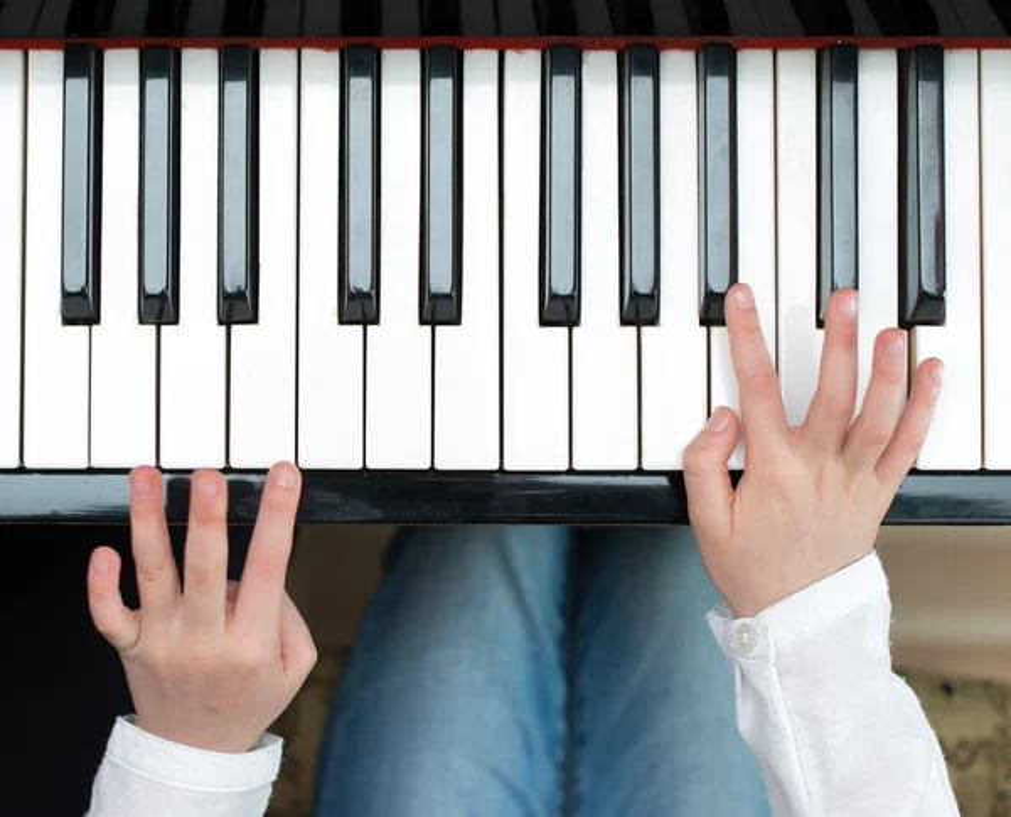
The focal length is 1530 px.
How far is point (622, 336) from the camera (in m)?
0.52
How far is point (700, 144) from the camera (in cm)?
52.0
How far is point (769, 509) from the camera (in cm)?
52.7
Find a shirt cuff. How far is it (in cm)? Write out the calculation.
Pixel: (797, 612)
Edges: (720, 646), (883, 575)
Size in the image = √((883 - 720)² + (646 - 575)²) = 178 px
True size ≈ 6.2 cm
Distance from the camera = focal length · true size / size in the image = 1530 · 6.2 / 178 = 53.3 cm
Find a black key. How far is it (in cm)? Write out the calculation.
Pixel: (81, 182)
Edges: (81, 44), (81, 320)
Size in the image = 320 - 44 = 276 px
True size ≈ 9.4 cm
Distance from the camera = focal length · true size / size in the image = 1530 · 9.4 / 276 = 52.1 cm
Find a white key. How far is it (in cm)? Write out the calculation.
Pixel: (600, 290)
Edges: (597, 51), (607, 469)
Size in the image = √((607 - 597)² + (469 - 51)²) = 418 px
True size ≈ 14.2 cm
Distance from the camera = focal length · true size / size in the image = 1530 · 14.2 / 418 = 52.0 cm
